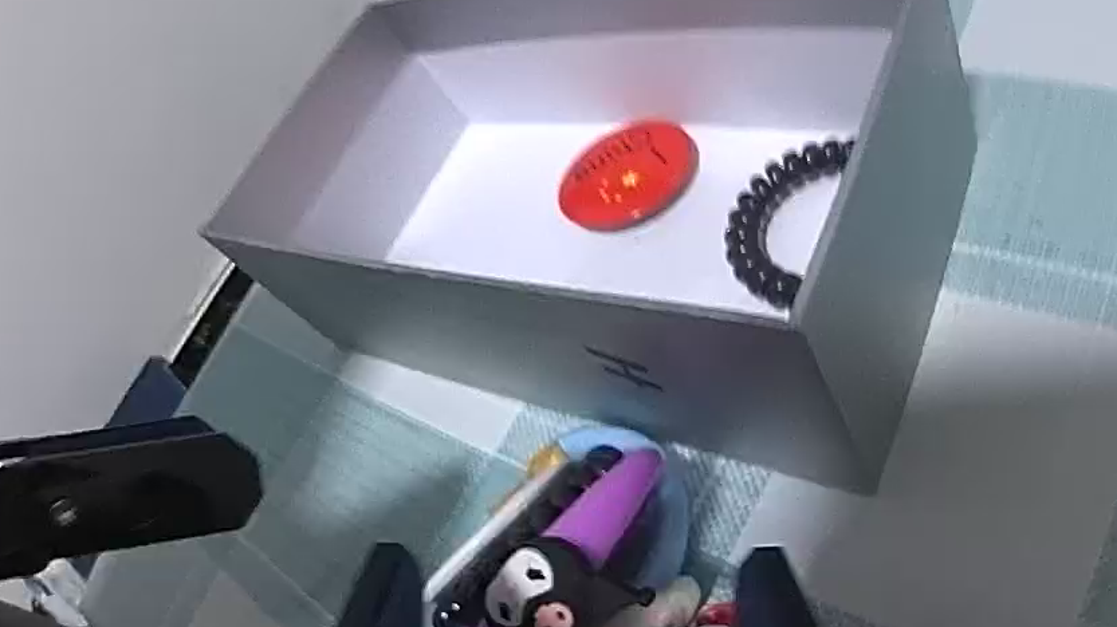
### Looking at this photo, what's the depth of the red round badge seen at (629, 174) (inches)?
8.9 in

### Looking at the picture, what's the actual width of the red round badge seen at (629, 174) (inches)?
1.7 in

